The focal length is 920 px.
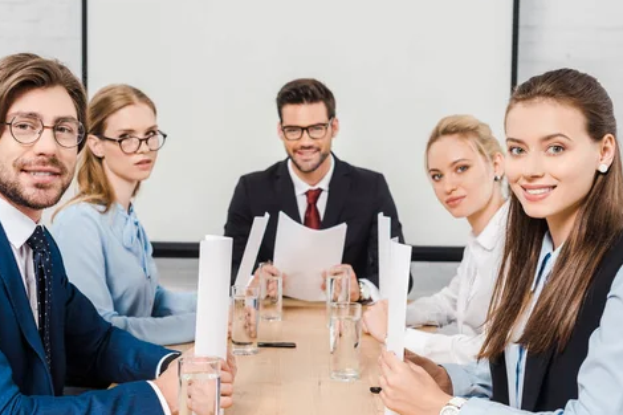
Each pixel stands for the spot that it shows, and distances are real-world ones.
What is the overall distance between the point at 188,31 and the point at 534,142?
8.46 feet

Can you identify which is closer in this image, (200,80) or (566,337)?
(566,337)

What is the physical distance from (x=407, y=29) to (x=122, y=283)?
1.98 meters

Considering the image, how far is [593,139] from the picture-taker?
1.65 m

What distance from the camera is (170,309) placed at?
9.45 ft

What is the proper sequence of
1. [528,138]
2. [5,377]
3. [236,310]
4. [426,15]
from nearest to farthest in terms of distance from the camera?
1. [5,377]
2. [528,138]
3. [236,310]
4. [426,15]

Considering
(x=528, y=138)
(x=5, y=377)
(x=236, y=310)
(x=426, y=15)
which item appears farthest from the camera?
(x=426, y=15)

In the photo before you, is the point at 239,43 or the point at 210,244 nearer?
the point at 210,244

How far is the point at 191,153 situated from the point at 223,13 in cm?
62

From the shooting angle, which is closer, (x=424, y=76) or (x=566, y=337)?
(x=566, y=337)

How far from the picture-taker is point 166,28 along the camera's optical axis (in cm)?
399

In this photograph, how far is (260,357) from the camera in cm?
217

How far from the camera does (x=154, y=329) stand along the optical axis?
2.34 metres

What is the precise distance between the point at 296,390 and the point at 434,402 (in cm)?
39

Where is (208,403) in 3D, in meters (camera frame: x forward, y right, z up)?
(1.38, -0.16, -0.30)

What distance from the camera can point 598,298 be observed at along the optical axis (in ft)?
4.94

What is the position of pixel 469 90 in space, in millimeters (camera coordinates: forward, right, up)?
(3986, 682, 502)

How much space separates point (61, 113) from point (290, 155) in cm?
196

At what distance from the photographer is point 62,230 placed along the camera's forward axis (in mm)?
2448

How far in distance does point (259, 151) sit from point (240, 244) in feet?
1.86

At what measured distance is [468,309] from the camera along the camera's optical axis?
2622mm

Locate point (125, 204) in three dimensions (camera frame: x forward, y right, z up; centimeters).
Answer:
(278, -57, 1)

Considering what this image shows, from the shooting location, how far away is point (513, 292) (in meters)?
1.82
